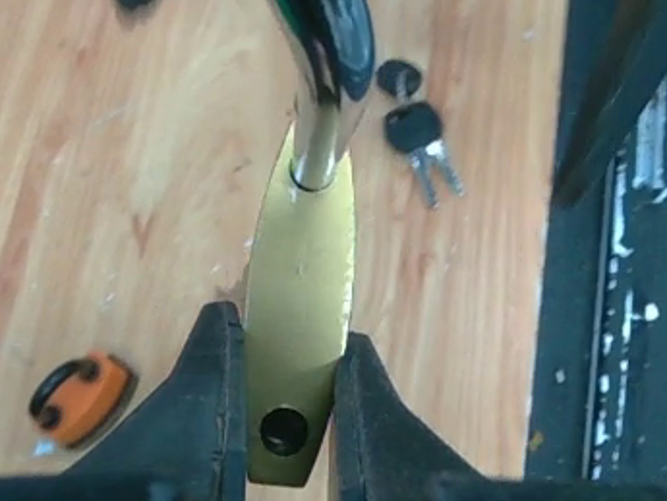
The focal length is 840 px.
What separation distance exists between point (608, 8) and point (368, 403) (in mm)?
418

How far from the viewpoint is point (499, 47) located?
453mm

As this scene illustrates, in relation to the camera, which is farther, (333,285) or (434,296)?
(434,296)

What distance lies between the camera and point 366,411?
0.332 feet

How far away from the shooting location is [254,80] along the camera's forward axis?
0.45 m

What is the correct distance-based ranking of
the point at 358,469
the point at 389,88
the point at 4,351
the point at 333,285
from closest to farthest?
1. the point at 358,469
2. the point at 333,285
3. the point at 4,351
4. the point at 389,88

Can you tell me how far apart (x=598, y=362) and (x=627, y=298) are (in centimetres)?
3.5

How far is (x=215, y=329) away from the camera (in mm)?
127

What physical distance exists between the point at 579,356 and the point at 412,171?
0.12m

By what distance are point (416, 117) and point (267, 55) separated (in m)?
0.09

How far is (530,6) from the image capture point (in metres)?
0.46

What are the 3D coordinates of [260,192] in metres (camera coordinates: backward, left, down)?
(-0.431, 0.038, -0.030)

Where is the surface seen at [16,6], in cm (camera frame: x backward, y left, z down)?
(-46.9, 18.2, -14.0)

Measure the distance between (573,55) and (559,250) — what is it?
0.11m

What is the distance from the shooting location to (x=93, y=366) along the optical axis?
1.175 ft

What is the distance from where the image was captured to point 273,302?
4.88 inches

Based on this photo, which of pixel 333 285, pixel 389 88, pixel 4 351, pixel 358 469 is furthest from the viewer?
pixel 389 88

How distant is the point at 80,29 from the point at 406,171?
0.20m

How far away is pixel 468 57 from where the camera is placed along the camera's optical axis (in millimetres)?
451

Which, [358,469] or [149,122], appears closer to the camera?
[358,469]

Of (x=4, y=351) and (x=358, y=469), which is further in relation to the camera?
(x=4, y=351)

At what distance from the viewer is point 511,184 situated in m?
0.43

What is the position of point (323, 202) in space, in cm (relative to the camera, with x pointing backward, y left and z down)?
(-12.3, 0.2, -0.7)
